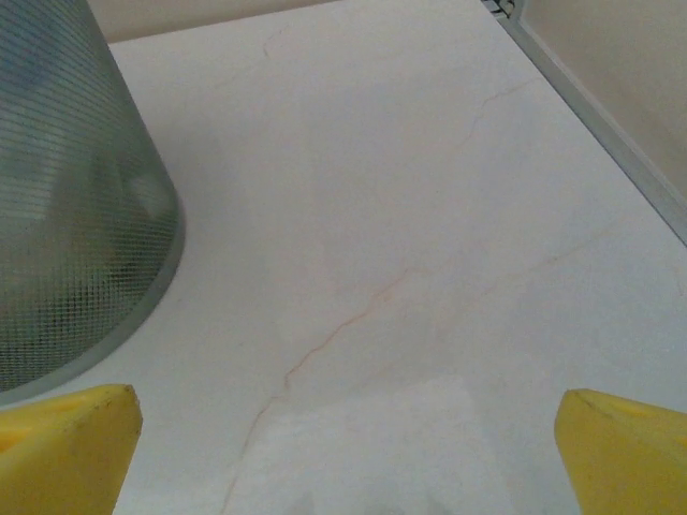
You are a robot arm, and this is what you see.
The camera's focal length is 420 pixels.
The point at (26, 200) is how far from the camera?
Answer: ~6.8 inches
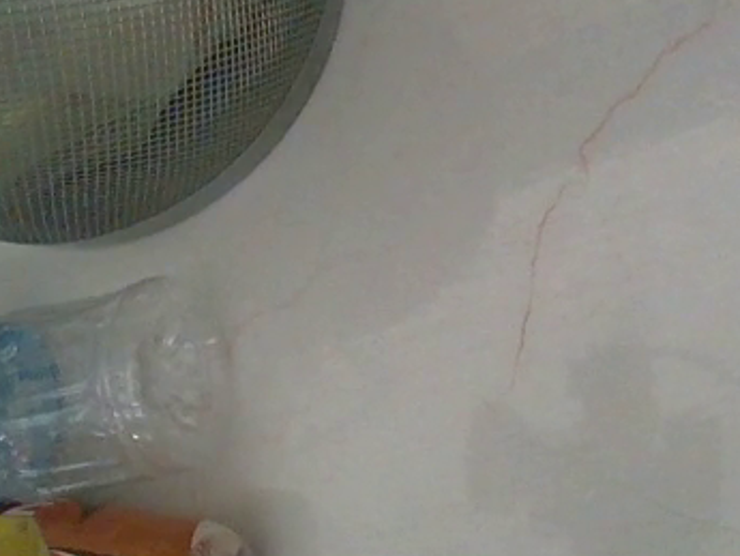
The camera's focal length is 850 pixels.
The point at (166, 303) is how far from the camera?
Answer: ~11.3 inches
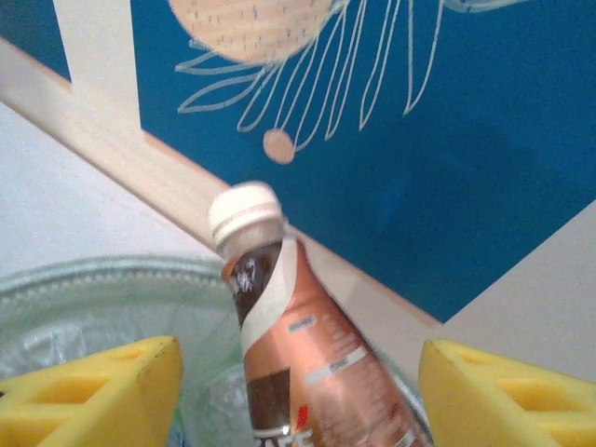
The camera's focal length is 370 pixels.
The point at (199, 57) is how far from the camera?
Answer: ~13.4 inches
